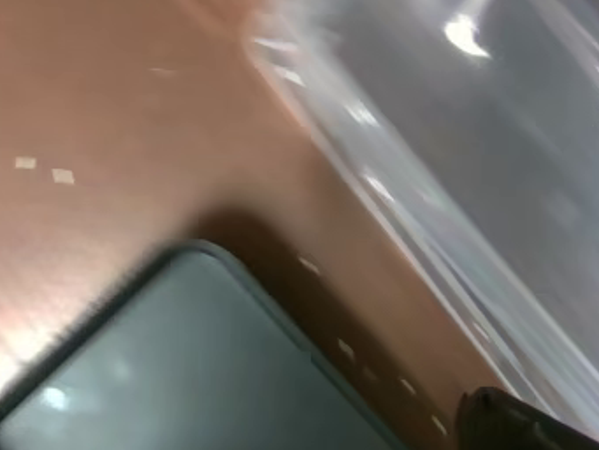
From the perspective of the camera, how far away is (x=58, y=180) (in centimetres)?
28.4

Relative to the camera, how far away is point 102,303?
288mm

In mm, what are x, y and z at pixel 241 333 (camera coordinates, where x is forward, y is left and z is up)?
(294, 31, -56)

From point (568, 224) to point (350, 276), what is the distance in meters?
0.110

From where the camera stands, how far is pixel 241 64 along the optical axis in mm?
293

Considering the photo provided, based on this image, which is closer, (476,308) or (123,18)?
(123,18)

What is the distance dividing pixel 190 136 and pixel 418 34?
0.125 metres

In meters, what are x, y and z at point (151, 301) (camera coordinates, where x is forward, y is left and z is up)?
(0.289, 0.077, -0.040)

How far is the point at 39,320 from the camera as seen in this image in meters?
0.285

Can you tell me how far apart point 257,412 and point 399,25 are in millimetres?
209

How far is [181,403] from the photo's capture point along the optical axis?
0.292m

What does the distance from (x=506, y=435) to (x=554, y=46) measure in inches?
10.57

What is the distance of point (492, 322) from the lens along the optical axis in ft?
1.007

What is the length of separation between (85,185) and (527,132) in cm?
22.6

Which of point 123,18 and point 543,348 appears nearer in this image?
point 123,18

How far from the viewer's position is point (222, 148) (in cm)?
29.3

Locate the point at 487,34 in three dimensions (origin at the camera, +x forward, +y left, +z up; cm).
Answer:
(30.1, -9.2, 9.5)

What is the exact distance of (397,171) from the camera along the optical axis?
29.9cm

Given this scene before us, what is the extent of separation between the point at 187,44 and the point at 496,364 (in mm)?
227

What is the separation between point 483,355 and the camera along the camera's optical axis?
0.308 meters

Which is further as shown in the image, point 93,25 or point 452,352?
point 452,352
